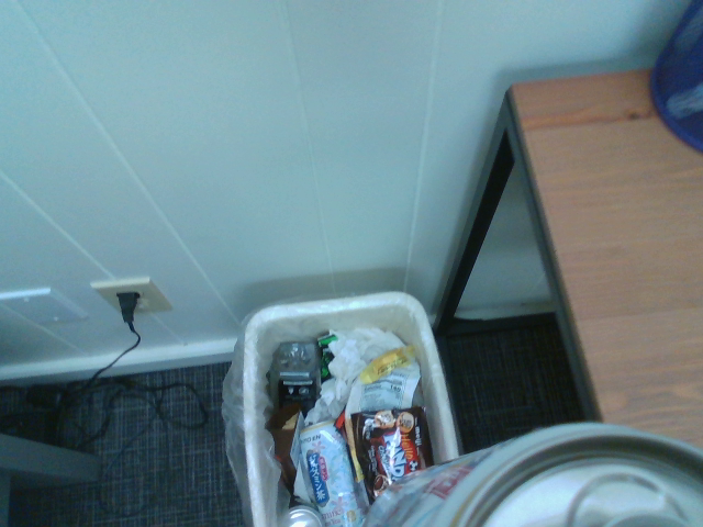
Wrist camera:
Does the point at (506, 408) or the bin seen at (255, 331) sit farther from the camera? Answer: the point at (506, 408)
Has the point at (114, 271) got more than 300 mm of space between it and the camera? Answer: yep
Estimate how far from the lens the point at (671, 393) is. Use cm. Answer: 42.8 cm
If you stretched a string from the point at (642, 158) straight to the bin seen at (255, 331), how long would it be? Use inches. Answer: 20.8 in
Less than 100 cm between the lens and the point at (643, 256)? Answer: yep
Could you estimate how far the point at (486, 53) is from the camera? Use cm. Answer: 53.4 cm
